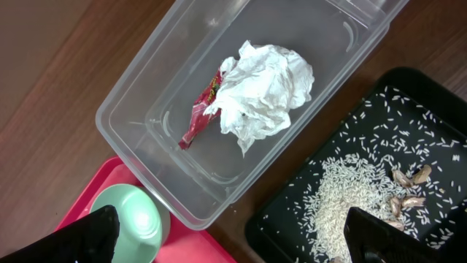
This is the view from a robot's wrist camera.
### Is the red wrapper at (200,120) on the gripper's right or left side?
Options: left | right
left

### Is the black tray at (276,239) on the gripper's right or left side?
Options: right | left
right

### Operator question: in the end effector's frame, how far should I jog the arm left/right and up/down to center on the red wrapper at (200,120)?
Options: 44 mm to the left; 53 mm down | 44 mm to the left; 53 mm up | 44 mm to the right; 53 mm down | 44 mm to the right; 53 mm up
44 mm to the left; 53 mm down

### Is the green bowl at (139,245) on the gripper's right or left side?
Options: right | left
left

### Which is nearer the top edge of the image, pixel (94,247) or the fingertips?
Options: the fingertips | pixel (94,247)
the fingertips

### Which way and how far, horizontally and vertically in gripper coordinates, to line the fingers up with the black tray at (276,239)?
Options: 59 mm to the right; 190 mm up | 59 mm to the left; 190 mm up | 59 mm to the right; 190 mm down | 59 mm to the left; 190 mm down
59 mm to the right; 190 mm down

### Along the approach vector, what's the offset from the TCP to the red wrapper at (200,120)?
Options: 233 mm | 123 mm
233 mm

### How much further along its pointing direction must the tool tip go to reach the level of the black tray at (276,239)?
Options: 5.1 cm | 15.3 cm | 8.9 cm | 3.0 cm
15.3 cm

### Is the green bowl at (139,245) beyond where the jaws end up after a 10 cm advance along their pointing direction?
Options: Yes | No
Yes

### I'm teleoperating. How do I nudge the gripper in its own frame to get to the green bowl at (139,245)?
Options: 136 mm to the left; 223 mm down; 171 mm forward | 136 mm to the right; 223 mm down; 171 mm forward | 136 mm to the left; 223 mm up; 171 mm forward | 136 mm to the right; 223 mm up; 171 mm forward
136 mm to the left; 223 mm down; 171 mm forward

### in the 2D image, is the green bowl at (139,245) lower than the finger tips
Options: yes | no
yes

